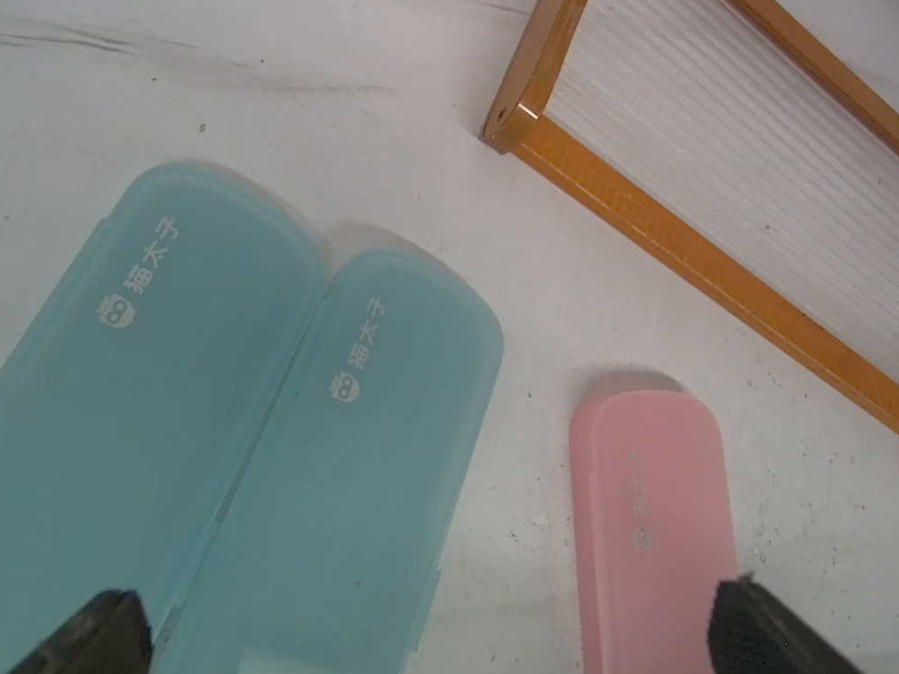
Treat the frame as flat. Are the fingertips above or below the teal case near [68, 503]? below
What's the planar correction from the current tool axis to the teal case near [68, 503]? left by 9.6 cm, then down by 4.6 cm
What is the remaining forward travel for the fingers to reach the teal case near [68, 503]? approximately 6.3 cm
